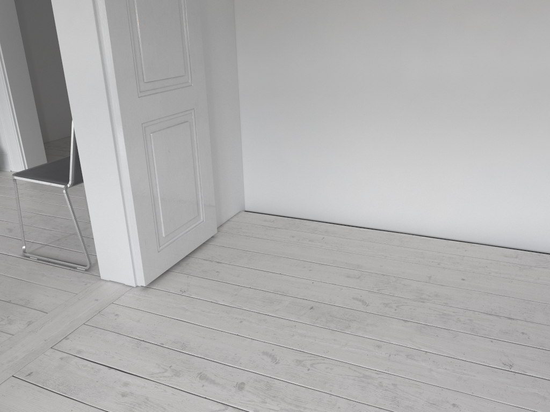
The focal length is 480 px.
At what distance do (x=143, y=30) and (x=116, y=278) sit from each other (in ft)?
3.79

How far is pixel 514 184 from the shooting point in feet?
8.20

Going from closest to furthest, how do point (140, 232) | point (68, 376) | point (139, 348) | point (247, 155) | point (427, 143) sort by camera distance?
1. point (68, 376)
2. point (139, 348)
3. point (140, 232)
4. point (427, 143)
5. point (247, 155)

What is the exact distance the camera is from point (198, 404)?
157 cm

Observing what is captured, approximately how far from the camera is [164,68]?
2174 mm

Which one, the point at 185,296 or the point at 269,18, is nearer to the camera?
the point at 185,296

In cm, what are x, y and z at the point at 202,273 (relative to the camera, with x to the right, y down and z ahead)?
(-36, 35, 239)

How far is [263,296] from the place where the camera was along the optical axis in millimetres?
2176

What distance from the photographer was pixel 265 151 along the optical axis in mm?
3035

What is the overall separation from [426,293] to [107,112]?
5.27 feet

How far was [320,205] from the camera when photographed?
3.01 meters

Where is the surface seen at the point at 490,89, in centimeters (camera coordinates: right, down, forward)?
(108, -58, 240)

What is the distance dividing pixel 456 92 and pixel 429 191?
0.56 m

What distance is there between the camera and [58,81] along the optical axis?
536 centimetres

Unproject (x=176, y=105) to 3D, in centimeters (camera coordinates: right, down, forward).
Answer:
(-47, -47, 229)

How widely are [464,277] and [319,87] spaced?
1305 millimetres

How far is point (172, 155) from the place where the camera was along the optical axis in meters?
2.31

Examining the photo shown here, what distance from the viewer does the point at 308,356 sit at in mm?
1774

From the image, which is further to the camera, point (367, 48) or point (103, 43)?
point (367, 48)

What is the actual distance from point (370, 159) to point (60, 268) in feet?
5.91

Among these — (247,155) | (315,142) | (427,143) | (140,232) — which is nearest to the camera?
(140,232)

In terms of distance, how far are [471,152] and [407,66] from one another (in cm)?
57

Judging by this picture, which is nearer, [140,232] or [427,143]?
[140,232]
